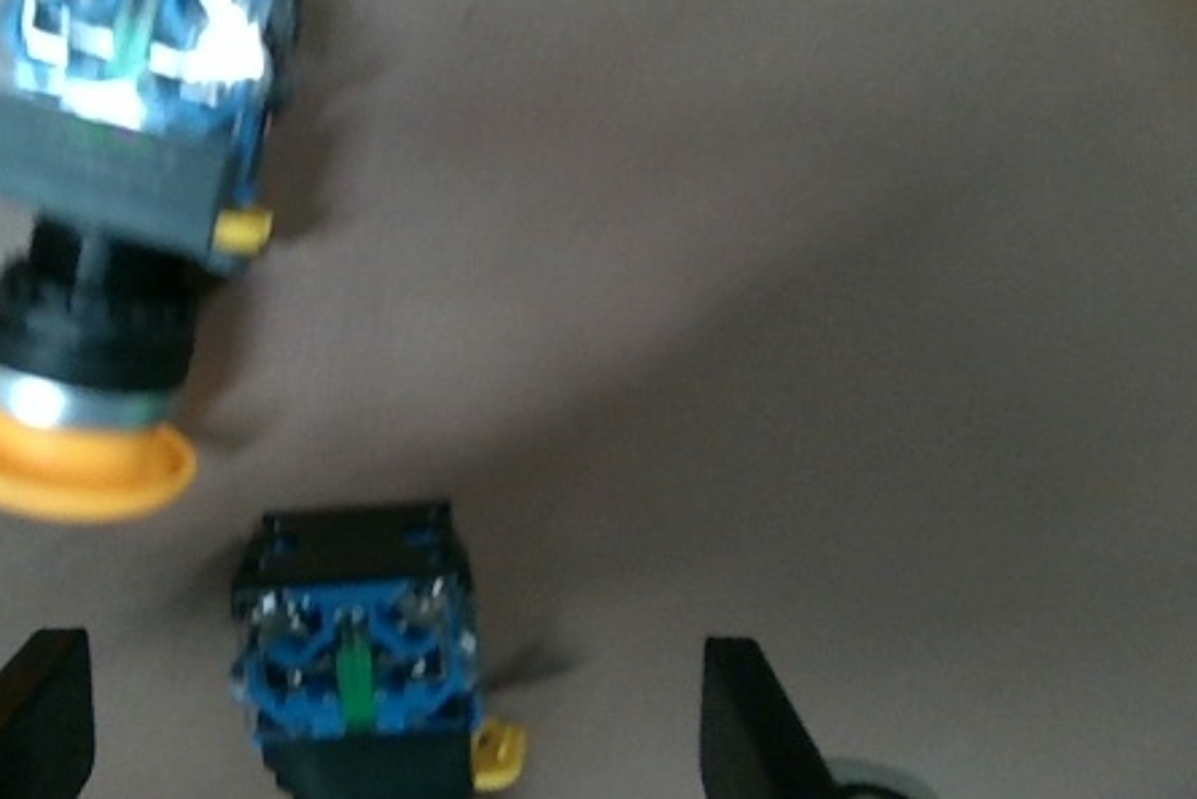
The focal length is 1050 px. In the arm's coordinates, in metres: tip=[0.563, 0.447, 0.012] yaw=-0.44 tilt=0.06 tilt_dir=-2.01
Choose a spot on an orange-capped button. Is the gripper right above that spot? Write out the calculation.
Orange-capped button: pixel (122, 208)
Spot straight below the gripper: (406, 657)
Gap right in the picture ≈ -0.034 m
Gap up in the picture ≈ 0.072 m
Picture right, in the arm's axes = (cos(yaw), sin(yaw)) = (cos(-0.44), sin(-0.44)) = (0.905, -0.426)
Picture up, in the arm's axes = (-sin(yaw), cos(yaw)) = (0.426, 0.905)
Move = gap right · picture right + gap up · picture up = -0.034 · (0.905, -0.426) + 0.072 · (0.426, 0.905) = (0.000, 0.080) m
Target = tip + move = (0.563, 0.447) + (0.000, 0.080) = (0.563, 0.527) m
Length of the move = √(0.000² + 0.080²) = 0.080 m
Lined up (within 0.02 m)? 0.080 ≥ 0.02, so no
